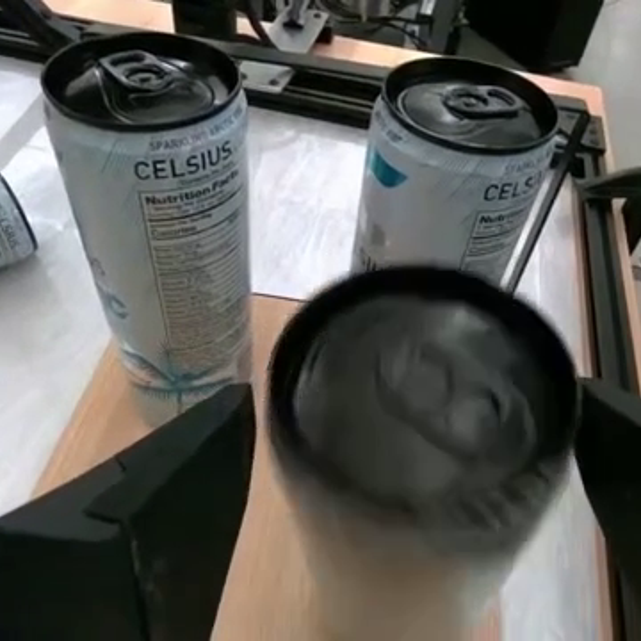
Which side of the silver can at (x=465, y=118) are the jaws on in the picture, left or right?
left

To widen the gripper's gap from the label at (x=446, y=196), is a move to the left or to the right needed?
left

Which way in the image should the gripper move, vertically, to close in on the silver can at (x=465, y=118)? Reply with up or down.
up

